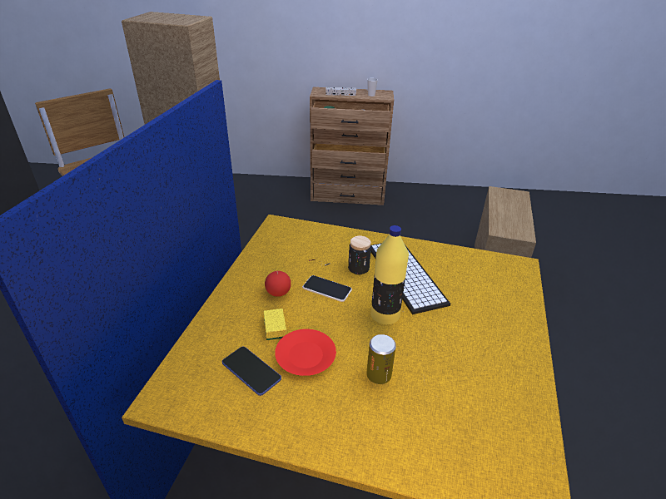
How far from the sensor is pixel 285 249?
5.520ft

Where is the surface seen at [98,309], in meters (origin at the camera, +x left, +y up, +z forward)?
(0.594, -0.153, 1.194)

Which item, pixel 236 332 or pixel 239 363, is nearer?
pixel 239 363

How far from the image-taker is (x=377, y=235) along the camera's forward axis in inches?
69.38

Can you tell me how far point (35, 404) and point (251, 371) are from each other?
1.394 m

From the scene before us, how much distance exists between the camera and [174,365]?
1.252 metres

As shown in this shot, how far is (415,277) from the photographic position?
60.78 inches

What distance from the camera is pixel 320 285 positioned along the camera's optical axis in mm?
1513

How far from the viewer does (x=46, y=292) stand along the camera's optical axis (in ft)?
3.340

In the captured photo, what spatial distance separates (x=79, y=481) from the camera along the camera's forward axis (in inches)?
69.93

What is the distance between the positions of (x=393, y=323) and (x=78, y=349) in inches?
32.86

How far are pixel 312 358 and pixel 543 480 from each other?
60.7 cm

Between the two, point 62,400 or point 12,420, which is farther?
point 12,420

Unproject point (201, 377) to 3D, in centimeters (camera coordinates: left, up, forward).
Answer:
(34.2, -33.3, 122.1)

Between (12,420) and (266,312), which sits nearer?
(266,312)

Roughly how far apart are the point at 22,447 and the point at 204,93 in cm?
157.9

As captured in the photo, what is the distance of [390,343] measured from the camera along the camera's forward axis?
116.7 centimetres
